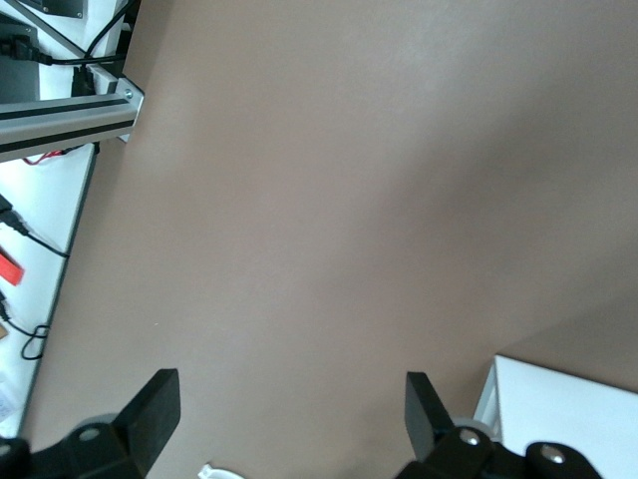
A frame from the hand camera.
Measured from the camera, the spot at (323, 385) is 0.61 m away.
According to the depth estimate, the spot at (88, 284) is 0.70 m from the camera.
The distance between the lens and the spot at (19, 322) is 0.83 m.
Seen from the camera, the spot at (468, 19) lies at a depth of 0.35 m.
